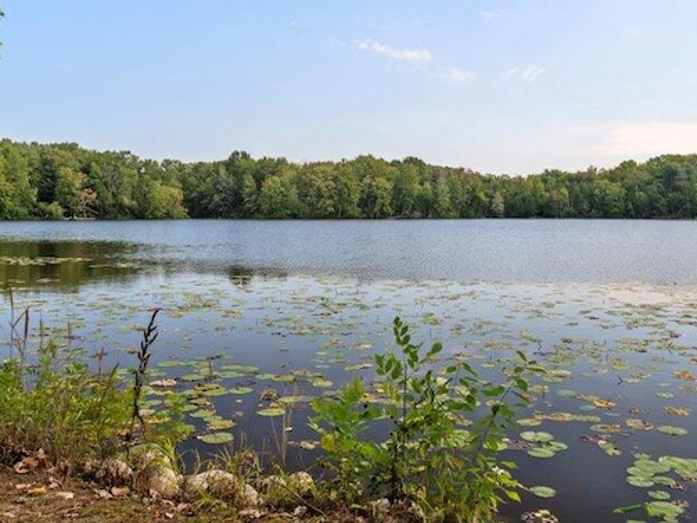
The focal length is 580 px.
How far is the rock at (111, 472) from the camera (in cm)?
465.6
